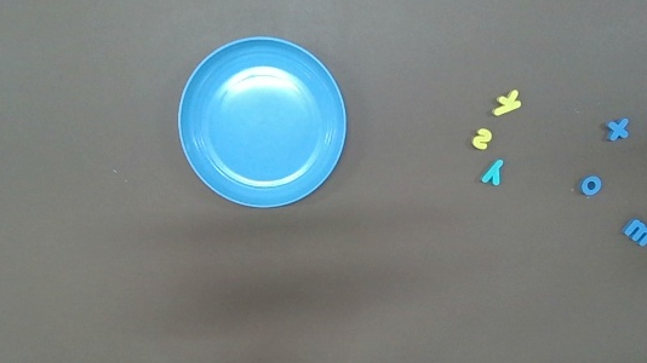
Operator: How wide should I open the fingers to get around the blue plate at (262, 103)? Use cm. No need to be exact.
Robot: 20 centimetres.
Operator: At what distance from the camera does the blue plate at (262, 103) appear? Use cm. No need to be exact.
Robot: 57 centimetres.
